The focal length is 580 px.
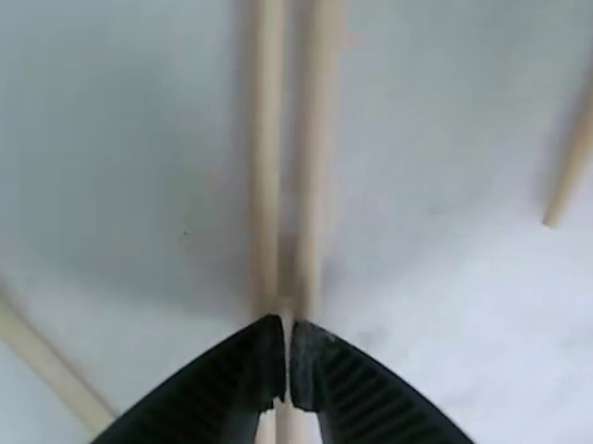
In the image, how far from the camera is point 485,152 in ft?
0.406

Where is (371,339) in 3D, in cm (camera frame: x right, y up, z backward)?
(1.8, -2.9, -14.0)

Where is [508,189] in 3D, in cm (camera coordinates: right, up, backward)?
(4.7, 0.7, -12.6)

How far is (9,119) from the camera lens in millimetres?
126

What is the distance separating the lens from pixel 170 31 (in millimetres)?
118

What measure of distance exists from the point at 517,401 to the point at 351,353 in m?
0.057

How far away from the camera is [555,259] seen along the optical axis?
0.430 feet

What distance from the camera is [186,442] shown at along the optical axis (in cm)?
9.5

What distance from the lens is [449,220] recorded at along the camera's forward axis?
12.9 centimetres

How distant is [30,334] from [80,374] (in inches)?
0.61

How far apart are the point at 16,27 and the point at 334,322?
0.092 meters

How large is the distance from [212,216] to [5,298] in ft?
0.178

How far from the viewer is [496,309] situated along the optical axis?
5.36 inches

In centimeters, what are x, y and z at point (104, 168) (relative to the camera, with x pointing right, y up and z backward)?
(-4.2, 1.1, -12.9)

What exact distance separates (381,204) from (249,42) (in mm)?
44

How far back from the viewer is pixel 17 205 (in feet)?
0.435

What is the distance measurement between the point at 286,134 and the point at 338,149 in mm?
11

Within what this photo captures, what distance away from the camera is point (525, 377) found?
0.142 meters
